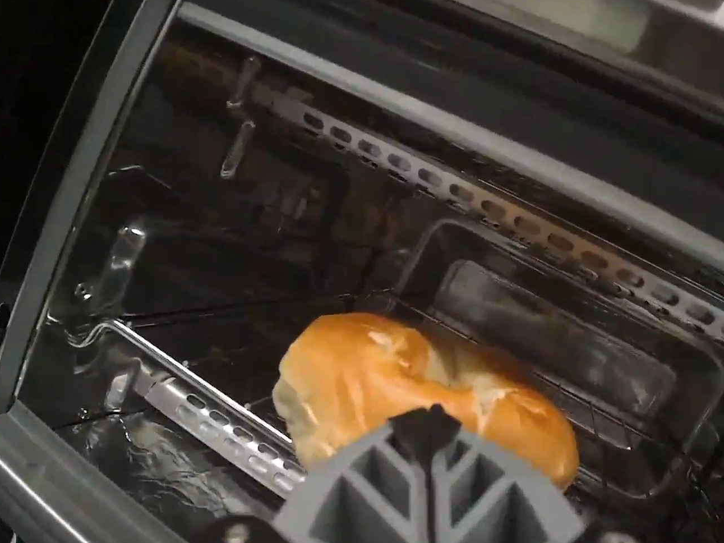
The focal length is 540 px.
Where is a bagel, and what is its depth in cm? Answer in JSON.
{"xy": [383, 385], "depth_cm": 13.4}
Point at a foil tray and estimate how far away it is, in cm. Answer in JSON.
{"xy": [148, 456], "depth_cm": 22.7}
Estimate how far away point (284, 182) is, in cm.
26.5
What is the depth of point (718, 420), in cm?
38.9
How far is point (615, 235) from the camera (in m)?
0.19
